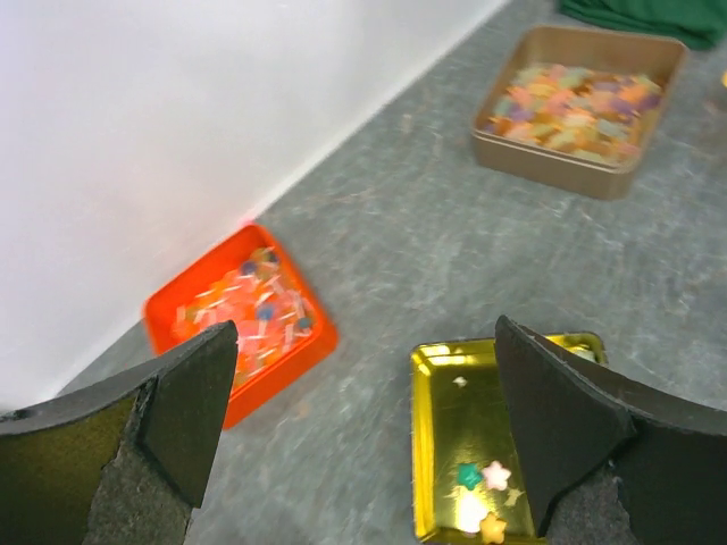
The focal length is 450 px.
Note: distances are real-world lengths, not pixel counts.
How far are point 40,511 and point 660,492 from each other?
8.9 cm

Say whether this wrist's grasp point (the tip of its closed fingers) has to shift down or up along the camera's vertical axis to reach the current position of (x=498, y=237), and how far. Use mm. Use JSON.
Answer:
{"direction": "up", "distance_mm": 60}

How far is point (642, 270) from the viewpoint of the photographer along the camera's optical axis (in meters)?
0.448

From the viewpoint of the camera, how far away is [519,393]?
4.91 inches

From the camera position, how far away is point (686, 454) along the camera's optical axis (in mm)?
59

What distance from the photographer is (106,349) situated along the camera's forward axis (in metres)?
0.625

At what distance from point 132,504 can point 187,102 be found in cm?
49.6

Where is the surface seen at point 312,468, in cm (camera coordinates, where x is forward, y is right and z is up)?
(46.2, -6.0, -20.2)

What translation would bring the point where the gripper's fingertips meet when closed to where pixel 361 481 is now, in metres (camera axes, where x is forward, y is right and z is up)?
(0.293, -0.007, -0.189)

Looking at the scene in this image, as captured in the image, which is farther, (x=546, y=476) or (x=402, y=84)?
(x=402, y=84)

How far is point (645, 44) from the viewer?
0.507 metres

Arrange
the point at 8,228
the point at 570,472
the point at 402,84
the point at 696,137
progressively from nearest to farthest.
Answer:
1. the point at 570,472
2. the point at 8,228
3. the point at 696,137
4. the point at 402,84

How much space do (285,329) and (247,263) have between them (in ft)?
0.399

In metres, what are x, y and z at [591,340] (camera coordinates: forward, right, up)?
(0.385, 0.192, -0.057)

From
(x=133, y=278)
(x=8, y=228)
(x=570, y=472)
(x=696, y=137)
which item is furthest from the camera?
(x=133, y=278)

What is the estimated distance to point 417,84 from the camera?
65.5 cm

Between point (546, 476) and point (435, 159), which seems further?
point (435, 159)

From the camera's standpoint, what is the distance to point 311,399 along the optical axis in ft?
1.624

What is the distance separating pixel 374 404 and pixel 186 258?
0.343 meters

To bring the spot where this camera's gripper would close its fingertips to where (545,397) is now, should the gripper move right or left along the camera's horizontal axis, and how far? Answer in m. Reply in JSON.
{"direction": "right", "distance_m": 0.044}

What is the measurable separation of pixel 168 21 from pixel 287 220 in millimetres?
268

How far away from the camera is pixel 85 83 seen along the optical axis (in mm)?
420

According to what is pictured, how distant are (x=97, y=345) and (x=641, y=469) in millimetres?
697

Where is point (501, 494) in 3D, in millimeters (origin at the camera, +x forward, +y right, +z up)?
(391, 116, -195)

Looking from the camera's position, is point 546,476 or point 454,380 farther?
point 454,380

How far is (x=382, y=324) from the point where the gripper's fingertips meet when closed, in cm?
36.1

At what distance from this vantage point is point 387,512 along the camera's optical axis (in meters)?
0.423
